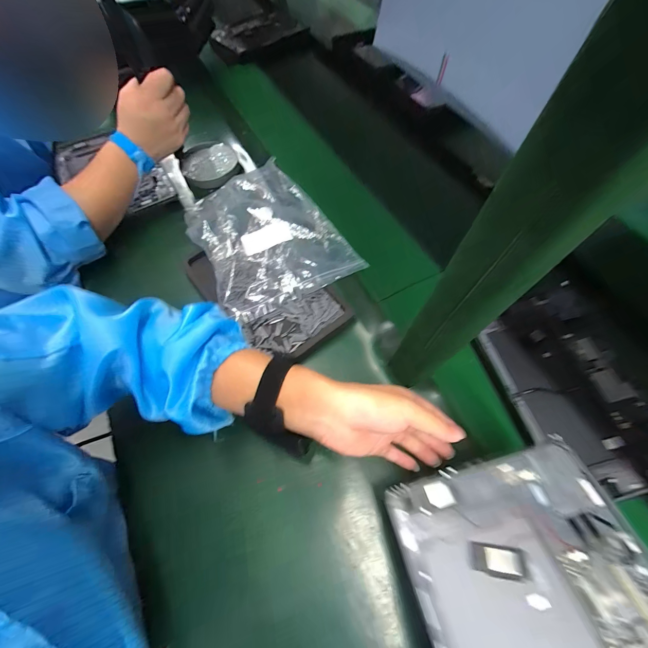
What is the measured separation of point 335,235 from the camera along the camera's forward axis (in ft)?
1.60

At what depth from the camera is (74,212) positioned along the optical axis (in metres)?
0.40

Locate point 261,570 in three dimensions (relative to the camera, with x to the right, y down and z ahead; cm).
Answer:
(-6.7, 26.5, 31.6)

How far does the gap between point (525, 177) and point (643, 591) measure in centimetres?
29.1

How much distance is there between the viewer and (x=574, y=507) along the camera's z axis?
0.24m

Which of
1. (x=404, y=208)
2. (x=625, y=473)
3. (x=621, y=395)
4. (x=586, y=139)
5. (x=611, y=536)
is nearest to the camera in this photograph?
(x=586, y=139)

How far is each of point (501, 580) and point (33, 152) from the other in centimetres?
87.2

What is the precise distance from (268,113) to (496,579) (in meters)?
0.95

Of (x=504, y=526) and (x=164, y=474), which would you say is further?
(x=164, y=474)

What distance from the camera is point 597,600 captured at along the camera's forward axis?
204 mm

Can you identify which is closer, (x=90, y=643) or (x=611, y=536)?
(x=90, y=643)

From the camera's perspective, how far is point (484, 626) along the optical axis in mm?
210

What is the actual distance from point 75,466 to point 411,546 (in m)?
0.29

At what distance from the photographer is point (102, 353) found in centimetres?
23.6

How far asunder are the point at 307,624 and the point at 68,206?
56.3cm

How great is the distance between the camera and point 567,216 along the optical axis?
0.447ft

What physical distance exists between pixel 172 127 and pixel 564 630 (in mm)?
695

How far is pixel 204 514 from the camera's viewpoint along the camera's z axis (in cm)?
34.8

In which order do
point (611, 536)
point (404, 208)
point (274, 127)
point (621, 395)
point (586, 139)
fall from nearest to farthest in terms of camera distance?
point (586, 139), point (611, 536), point (621, 395), point (274, 127), point (404, 208)

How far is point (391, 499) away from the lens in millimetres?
261

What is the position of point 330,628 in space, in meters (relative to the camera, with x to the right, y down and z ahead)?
(0.006, 0.293, 0.283)

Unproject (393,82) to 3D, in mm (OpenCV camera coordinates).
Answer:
(169, -587, 714)

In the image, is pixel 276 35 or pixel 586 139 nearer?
pixel 586 139
